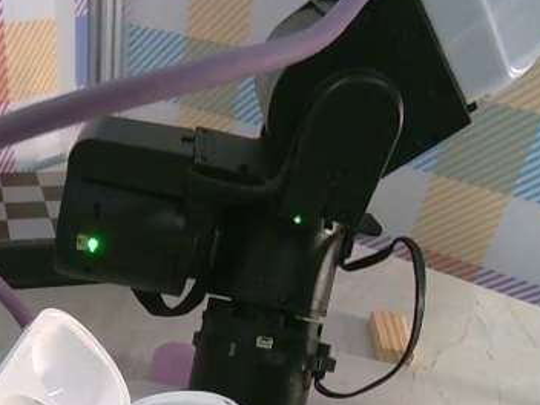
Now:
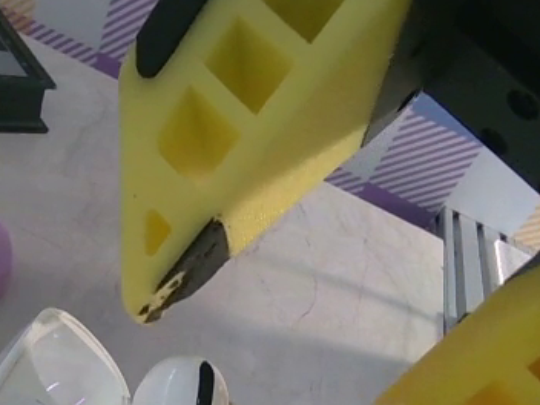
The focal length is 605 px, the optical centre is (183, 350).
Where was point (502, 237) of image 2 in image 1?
out of view
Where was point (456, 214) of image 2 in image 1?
out of view
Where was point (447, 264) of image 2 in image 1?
out of view
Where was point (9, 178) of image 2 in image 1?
hidden
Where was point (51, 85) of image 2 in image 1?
hidden
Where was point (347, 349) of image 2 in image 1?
out of view
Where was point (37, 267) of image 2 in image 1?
hidden
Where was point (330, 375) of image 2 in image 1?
out of view
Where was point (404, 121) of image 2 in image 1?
out of view
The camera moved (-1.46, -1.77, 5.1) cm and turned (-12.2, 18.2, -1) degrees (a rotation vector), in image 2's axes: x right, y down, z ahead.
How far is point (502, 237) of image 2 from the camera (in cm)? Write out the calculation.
Match in image 1: out of view, so can't triangulate
Depth ≈ 68.2 cm
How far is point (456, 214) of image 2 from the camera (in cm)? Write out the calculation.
Match in image 1: out of view, so can't triangulate
Depth ≈ 68.5 cm
